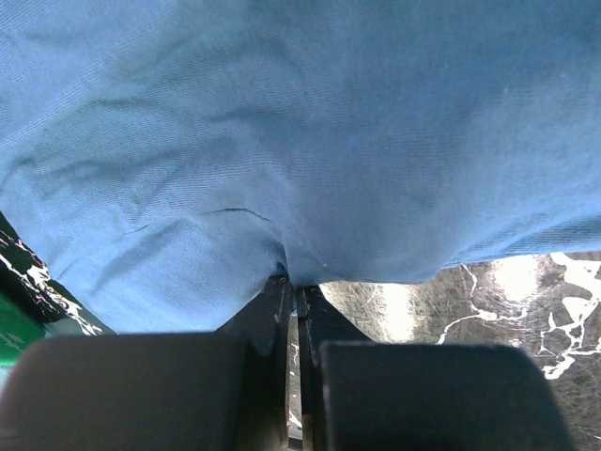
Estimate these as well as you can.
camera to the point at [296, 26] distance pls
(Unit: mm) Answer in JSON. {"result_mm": 91}
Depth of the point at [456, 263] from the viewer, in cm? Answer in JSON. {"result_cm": 12.0}
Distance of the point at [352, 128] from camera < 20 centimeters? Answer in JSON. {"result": true}
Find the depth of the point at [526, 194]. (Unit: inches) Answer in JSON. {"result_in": 3.8}
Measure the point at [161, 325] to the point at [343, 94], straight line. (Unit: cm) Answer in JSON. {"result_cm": 14.4}
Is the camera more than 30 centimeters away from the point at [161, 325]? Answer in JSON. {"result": false}
